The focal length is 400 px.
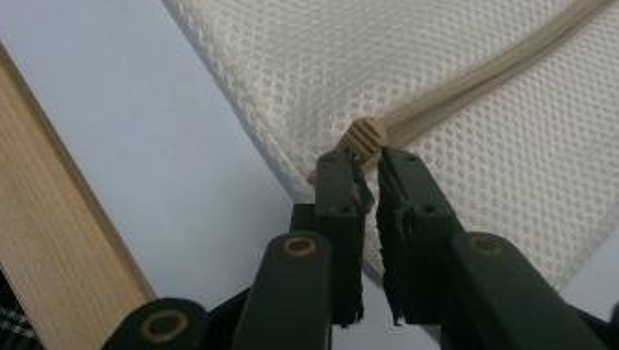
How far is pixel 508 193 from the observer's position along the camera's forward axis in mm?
133

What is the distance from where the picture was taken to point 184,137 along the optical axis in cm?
12.7

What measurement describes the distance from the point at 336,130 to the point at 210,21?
59mm

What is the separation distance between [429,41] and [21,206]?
148mm

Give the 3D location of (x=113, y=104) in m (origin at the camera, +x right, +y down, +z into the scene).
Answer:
(-0.060, -0.022, 0.127)

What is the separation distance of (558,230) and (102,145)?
15.0 cm

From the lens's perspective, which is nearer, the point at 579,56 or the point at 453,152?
the point at 453,152

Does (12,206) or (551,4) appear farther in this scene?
(551,4)

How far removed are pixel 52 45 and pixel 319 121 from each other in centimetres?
8.8

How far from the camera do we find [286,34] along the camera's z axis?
0.452ft

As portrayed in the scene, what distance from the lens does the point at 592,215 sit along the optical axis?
137mm

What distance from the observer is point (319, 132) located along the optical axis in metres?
0.12

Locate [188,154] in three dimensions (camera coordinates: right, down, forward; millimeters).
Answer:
(-37, -6, 126)

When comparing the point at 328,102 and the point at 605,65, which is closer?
the point at 328,102

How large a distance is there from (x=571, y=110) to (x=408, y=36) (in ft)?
0.23

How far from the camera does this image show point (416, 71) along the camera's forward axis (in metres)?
0.14

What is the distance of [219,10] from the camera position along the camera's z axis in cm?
13.6

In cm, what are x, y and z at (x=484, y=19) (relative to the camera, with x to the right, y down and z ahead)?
(6.9, -6.1, 15.1)

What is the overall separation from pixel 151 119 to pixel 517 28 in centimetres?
14.1

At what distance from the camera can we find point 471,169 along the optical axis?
133mm

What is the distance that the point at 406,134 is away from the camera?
0.12m
